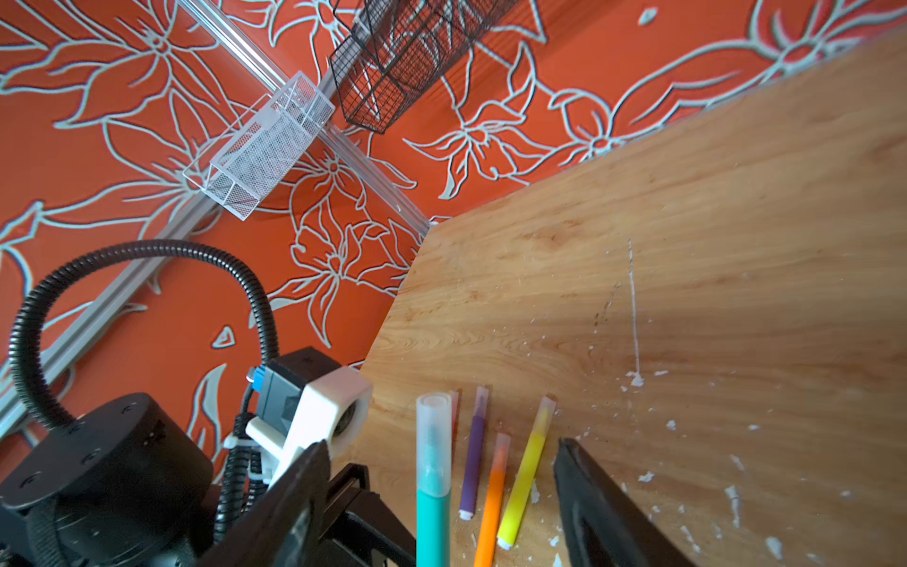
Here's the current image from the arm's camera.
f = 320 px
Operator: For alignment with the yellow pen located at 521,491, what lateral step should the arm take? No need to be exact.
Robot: 3 inches to the right.
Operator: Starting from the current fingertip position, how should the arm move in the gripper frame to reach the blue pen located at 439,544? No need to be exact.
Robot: 0 inches to the left, 4 inches down, 1 inch forward.
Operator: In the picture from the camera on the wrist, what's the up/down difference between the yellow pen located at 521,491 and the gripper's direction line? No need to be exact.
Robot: 9 inches down.
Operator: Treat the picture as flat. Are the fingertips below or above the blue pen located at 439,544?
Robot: In the picture, the fingertips are above the blue pen located at 439,544.
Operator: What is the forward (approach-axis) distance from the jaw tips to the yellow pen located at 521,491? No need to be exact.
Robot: 5 inches.
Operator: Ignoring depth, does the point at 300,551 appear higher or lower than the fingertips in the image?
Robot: In the image, the point at 300,551 appears lower than the fingertips.
